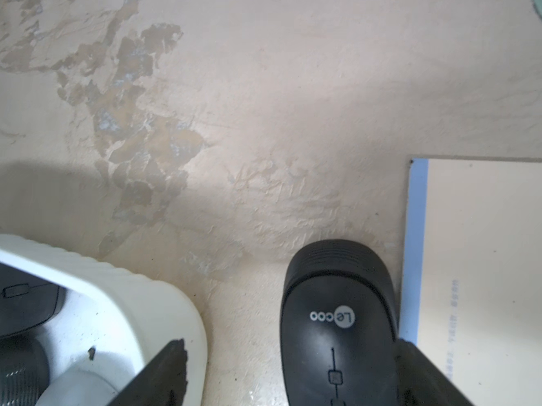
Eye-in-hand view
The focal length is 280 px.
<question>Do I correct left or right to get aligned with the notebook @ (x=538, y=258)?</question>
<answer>Going by the photo, right.</answer>
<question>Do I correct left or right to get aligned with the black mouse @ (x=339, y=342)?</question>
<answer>Going by the photo, right.</answer>
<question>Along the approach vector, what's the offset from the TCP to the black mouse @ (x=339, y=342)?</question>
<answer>Looks like 25mm.</answer>
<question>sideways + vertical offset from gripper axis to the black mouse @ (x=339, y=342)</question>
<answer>It's 22mm to the right and 23mm down.</answer>
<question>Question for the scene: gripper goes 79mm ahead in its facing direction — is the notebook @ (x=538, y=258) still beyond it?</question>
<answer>No.</answer>
